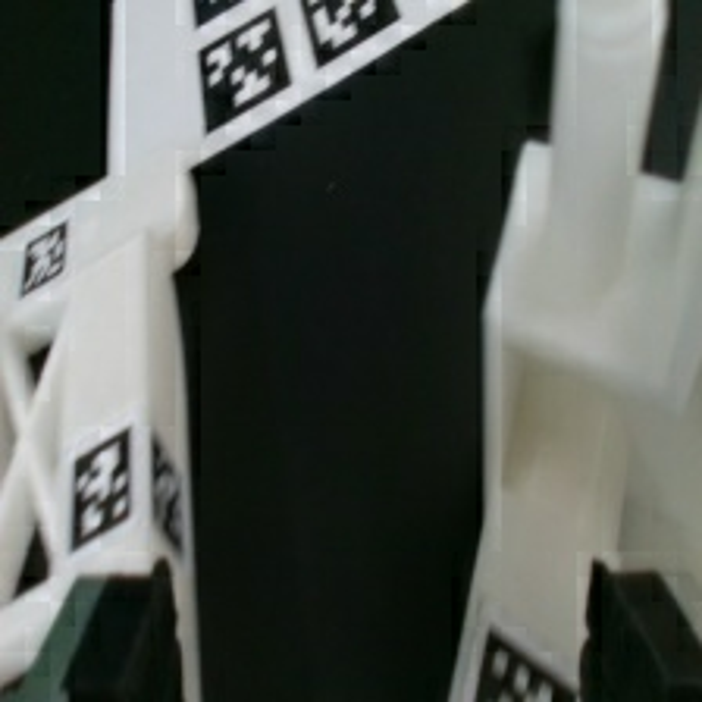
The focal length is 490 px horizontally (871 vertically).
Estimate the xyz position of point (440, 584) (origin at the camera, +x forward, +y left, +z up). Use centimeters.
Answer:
(15.2, -2.6, -4.1)

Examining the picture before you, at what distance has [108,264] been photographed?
0.188 m

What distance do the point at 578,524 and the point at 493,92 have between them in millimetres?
139

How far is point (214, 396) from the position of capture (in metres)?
0.195

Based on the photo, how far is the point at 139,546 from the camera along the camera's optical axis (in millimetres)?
143

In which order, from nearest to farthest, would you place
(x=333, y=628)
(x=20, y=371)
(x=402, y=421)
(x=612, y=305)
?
1. (x=612, y=305)
2. (x=333, y=628)
3. (x=402, y=421)
4. (x=20, y=371)

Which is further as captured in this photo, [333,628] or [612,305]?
[333,628]

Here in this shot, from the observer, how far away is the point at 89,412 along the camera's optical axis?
0.164m

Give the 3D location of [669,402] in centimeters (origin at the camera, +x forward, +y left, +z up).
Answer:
(8.9, -5.6, -0.6)

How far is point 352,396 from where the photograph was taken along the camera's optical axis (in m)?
0.183

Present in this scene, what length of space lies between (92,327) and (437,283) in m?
0.127

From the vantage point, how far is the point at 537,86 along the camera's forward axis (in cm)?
22.2

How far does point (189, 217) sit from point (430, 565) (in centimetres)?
13.2

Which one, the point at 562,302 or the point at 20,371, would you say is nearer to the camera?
the point at 562,302

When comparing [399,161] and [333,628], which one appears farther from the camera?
[399,161]

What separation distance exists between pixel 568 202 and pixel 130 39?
0.296m

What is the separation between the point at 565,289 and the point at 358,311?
10.8 cm

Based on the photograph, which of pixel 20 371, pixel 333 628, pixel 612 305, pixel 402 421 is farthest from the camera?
pixel 20 371

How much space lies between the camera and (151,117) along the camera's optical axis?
27.3cm

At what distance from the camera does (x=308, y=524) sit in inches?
6.60

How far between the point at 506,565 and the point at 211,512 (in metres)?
0.105

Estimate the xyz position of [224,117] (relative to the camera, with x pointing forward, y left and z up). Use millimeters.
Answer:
(260, 69, 67)

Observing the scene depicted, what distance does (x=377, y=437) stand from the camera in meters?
0.174
